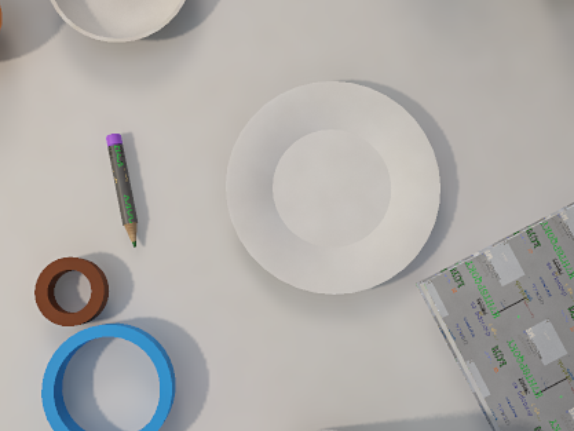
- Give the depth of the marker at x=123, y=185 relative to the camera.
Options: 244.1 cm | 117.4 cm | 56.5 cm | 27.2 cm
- 56.5 cm
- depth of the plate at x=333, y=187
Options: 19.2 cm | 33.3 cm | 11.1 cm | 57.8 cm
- 57.8 cm
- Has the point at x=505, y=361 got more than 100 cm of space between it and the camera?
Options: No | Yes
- No
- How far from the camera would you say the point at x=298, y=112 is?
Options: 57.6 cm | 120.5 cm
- 57.6 cm
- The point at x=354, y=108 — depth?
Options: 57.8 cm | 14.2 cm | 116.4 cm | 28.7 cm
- 57.8 cm
